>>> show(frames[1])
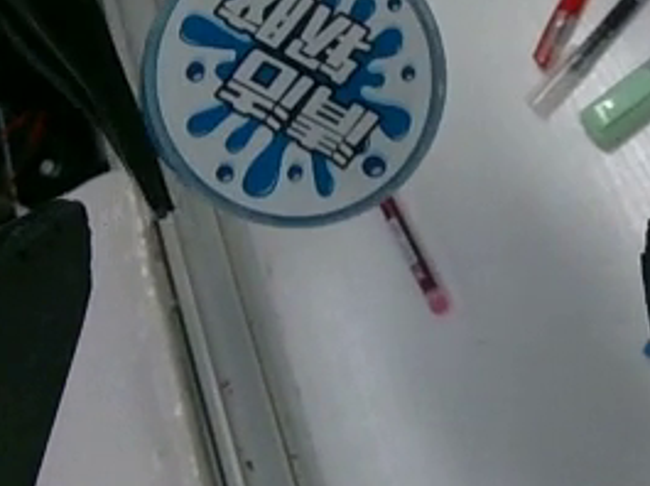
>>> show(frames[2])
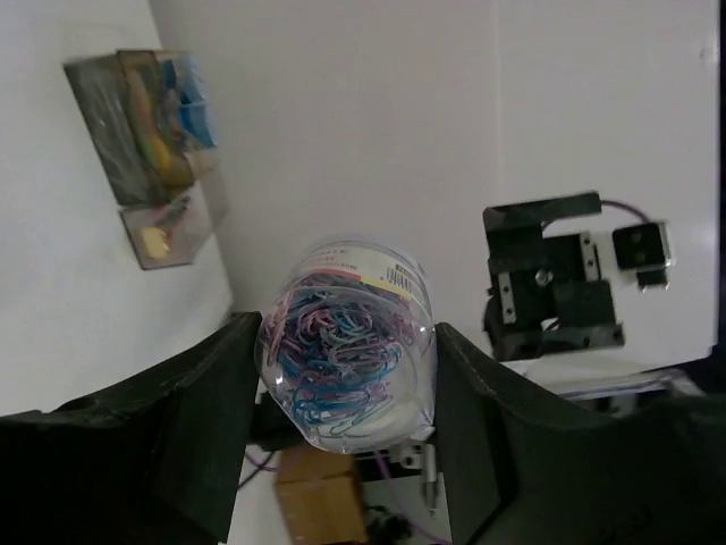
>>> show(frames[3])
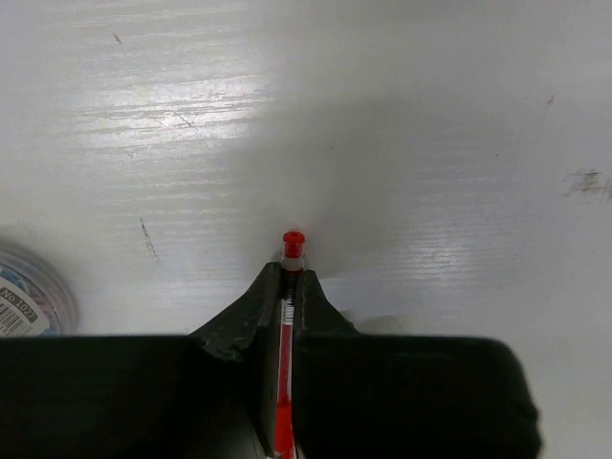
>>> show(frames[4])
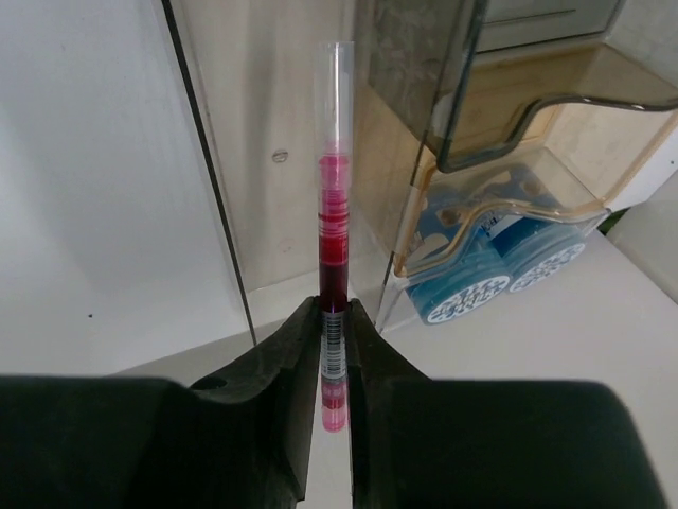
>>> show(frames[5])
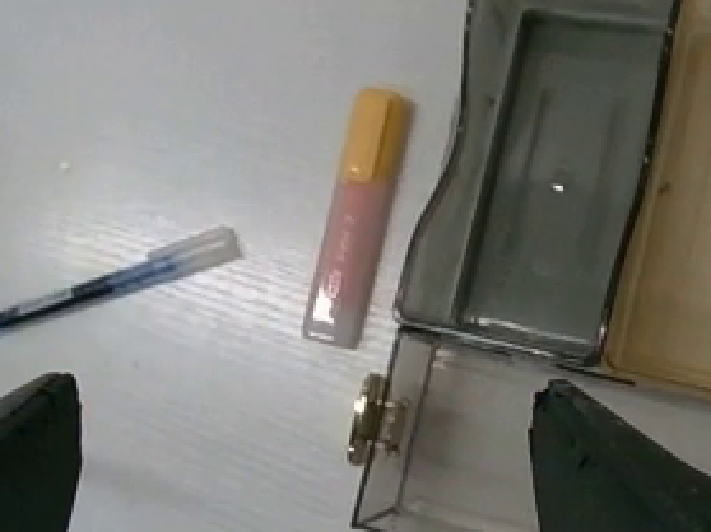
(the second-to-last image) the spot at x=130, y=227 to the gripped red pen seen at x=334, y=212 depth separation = 7.2 cm
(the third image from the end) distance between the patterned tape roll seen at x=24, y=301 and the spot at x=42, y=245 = 2.3 cm
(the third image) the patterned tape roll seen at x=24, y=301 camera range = 13.3 cm
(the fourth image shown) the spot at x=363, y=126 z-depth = 20.1 cm
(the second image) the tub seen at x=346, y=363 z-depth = 12.9 cm
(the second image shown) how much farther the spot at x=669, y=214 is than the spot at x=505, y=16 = 12.5 cm
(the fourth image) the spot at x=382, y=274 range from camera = 23.0 cm
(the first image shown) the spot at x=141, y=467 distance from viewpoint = 58.5 cm
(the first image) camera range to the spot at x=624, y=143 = 50.6 cm
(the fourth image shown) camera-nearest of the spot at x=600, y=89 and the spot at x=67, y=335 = the spot at x=600, y=89
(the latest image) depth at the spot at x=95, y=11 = 51.2 cm
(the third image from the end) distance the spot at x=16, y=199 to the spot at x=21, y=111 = 3.3 cm
